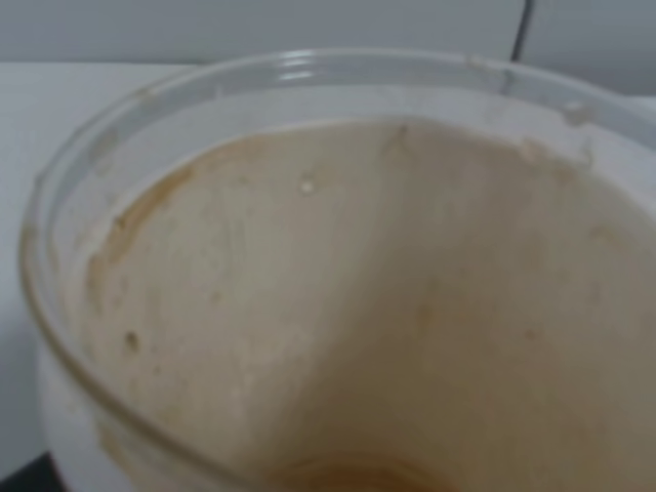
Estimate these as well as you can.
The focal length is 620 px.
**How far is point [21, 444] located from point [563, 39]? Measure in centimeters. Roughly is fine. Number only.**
30

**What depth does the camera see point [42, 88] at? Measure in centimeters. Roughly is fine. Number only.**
28

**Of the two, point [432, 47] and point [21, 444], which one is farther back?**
point [432, 47]

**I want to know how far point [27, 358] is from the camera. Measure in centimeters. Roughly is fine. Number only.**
16

